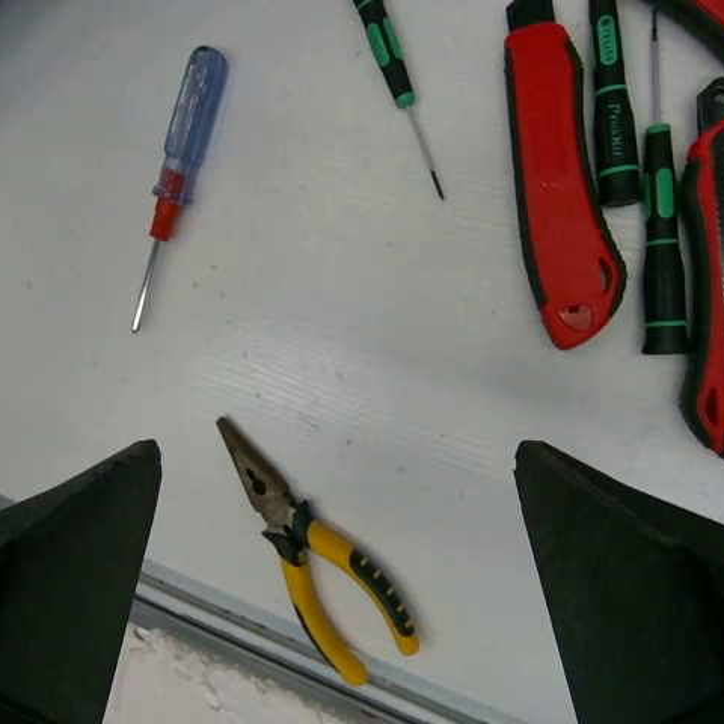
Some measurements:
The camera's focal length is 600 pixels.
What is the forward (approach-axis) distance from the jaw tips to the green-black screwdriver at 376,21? 22.4cm
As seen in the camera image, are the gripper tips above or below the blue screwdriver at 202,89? below
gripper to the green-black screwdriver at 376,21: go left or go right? right
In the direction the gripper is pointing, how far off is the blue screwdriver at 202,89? 23.2cm
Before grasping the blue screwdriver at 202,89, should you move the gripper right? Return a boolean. false
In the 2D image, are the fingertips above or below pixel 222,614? above
